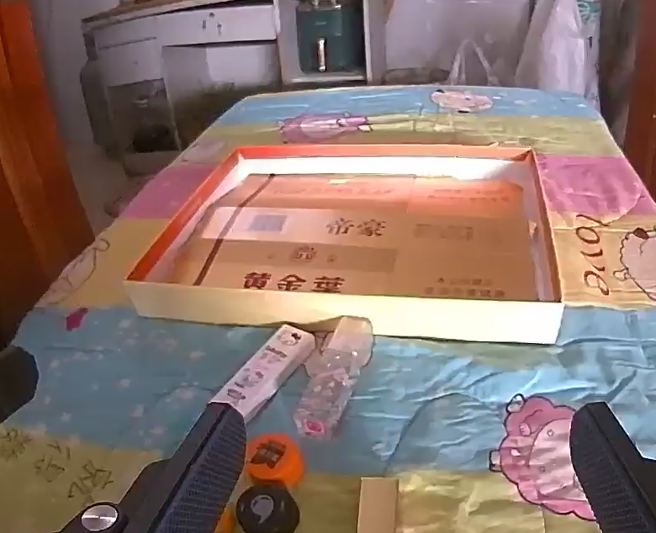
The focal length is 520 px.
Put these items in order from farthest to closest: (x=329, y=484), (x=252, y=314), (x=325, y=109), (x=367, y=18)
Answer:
(x=367, y=18)
(x=325, y=109)
(x=252, y=314)
(x=329, y=484)

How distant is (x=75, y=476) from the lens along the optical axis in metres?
0.26

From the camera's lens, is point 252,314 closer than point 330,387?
No

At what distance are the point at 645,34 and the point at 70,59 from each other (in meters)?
2.75

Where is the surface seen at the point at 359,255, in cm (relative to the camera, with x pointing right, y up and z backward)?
(2.4, 0.9, -39.6)

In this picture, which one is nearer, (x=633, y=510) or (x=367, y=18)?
(x=633, y=510)

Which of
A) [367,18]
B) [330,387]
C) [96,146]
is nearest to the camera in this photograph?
[330,387]

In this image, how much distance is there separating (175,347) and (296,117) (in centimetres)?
44.4

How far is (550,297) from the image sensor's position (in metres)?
0.32

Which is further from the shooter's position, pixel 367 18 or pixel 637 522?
pixel 367 18

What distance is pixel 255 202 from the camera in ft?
1.58

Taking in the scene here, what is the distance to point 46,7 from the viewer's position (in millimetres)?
2349

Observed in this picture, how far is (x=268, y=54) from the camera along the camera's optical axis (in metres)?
2.06

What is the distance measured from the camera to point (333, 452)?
0.856ft

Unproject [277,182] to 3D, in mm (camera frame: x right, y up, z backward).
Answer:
(-51, 84, -514)

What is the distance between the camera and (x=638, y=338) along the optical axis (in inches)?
11.42

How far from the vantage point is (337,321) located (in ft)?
1.08

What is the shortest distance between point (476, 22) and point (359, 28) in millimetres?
574

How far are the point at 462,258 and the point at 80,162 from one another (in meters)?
2.64

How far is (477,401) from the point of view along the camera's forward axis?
0.27 meters

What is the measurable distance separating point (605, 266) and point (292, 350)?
240mm

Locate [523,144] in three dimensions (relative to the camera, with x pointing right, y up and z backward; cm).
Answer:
(21.9, 14.1, -54.9)

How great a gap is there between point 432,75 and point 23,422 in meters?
2.06
